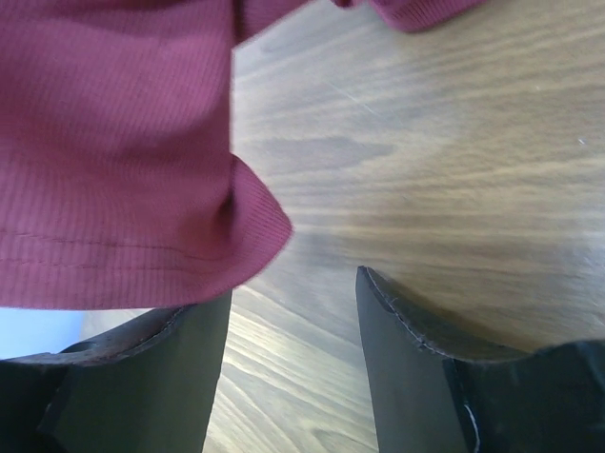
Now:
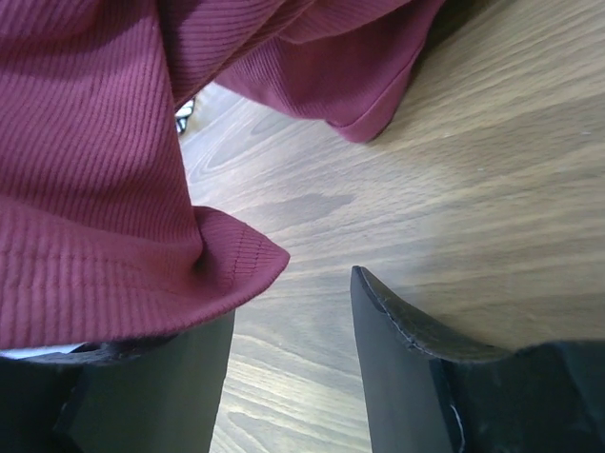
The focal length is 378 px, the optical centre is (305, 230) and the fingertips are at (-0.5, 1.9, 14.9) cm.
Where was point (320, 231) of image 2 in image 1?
[344, 183]
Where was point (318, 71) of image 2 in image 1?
out of view
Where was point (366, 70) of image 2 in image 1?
out of view
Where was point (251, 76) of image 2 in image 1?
out of view
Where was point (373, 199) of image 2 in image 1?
[421, 156]
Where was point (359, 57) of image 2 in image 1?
out of view
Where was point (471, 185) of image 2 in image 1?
[563, 159]
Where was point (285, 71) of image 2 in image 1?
out of view
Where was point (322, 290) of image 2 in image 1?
[339, 252]
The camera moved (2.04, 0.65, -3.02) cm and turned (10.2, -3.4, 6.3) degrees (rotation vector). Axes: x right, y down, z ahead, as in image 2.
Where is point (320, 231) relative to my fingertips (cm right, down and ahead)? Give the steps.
Same point in image 1: (344, 183)
Lens distortion: small
Without the rotation = (344, 183) rotated by (-10.2, 3.4, -6.3) degrees = (365, 245)
Shift in x = 365 - 320 = 45 px
Pixels from centre = 365 - 305 = 60 px
Depth = (focal length · move right - pixels from centre · move ahead) / shift = (378 · 2.04 - 60 · (-3.02)) / 45 = (771.12 - (-181.2)) / 45 = 952.32 / 45 = 21.2 cm
Right of the camera = (x - centre x) · depth / focal length = (320 - 305) · 21.2 / 378 = 0.8 cm
Down from the camera = (y - centre y) · depth / focal length = (231 - 230) · 21.2 / 378 = 0.1 cm
Offset = (right, down, depth) - fingertips = (0.8, 0.1, 21.2) - (-0.5, 1.9, 14.9) = (1.3, -1.8, 6.3) cm
Between the fingers? no
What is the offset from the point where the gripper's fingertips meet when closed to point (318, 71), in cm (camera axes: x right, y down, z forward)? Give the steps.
Same point in image 1: out of view, so can't triangulate
Depth ≈ 14.4 cm
Right of the camera = (x - centre x) · depth / focal length = (318 - 305) · 14.4 / 378 = 0.5 cm
Down from the camera = (y - centre y) · depth / focal length = (71 - 230) · 14.4 / 378 = -6.1 cm
Offset = (right, down, depth) - fingertips = (0.5, -6.1, 14.4) - (-0.5, 1.9, 14.9) = (1.0, -8.0, -0.5) cm
Between the fingers? no
